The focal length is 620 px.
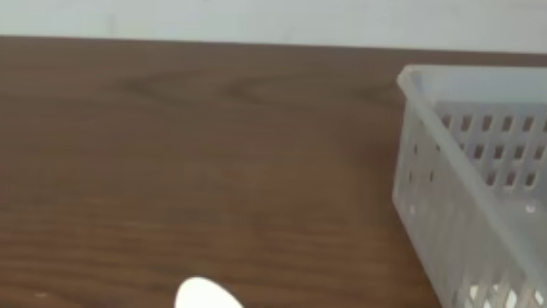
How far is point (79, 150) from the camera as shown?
427mm

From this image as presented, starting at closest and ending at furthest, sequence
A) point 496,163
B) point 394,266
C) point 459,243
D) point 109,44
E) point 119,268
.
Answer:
point 459,243, point 119,268, point 394,266, point 496,163, point 109,44

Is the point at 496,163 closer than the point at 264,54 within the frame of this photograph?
Yes

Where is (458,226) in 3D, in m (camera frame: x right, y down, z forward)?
(0.087, 0.035, 0.308)

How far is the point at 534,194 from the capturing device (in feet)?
1.394

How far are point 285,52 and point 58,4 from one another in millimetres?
221

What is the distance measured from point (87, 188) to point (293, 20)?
0.296m

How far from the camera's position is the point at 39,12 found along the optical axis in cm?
56.8

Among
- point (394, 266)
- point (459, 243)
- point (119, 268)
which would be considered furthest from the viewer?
point (394, 266)

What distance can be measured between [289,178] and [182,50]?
220 millimetres

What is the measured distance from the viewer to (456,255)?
317mm

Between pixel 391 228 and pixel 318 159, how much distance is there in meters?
0.081

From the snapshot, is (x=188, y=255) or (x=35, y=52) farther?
(x=35, y=52)

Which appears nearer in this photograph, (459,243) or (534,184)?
(459,243)

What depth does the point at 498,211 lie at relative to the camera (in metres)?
0.270

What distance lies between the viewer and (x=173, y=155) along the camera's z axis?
0.432m

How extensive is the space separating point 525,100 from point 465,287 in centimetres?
14.0

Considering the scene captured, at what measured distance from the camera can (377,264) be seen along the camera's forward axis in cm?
36.3

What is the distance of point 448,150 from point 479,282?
0.063 m

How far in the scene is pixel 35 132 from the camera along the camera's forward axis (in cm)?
44.0

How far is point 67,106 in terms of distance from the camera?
47.7 centimetres

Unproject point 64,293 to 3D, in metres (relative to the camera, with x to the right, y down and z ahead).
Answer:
(-0.109, 0.073, 0.314)

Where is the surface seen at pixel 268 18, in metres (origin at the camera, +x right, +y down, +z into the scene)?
(-0.006, -0.131, 0.601)
